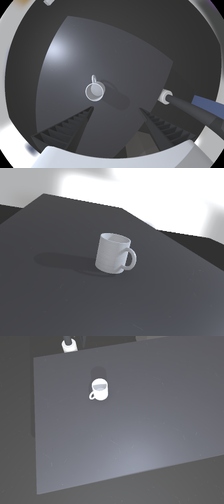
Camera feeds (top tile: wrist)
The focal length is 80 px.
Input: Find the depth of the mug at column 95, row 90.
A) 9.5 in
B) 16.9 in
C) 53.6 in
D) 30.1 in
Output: B
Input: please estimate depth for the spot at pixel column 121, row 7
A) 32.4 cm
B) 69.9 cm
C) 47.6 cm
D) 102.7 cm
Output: D
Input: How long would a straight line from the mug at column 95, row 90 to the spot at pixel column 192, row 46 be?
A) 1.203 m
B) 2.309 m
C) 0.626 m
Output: B
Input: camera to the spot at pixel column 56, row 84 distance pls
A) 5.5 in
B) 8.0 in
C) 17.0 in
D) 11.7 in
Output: C
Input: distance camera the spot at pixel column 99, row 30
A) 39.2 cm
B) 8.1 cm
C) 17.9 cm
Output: A
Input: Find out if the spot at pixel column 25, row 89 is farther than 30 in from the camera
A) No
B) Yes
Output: B
